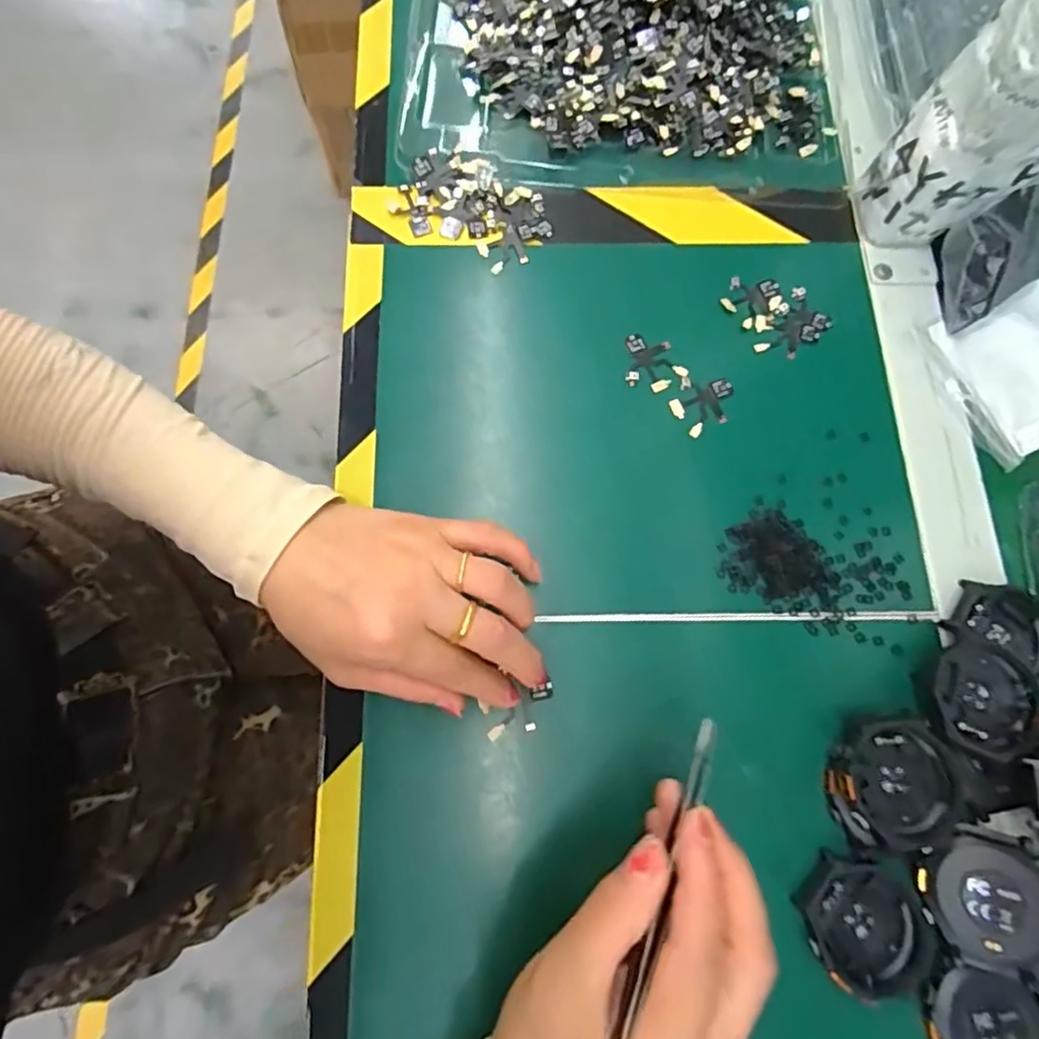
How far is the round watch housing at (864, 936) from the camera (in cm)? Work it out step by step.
Opposite edges: (864, 861), (864, 1002)
Real size ≈ 6.0 cm
Size in pixels = 1002 - 861 = 141 px
Focal length ≈ 630 px
Distance = focal length * real size / size in pixels = 630 * 6.0 / 141 = 26.8 cm
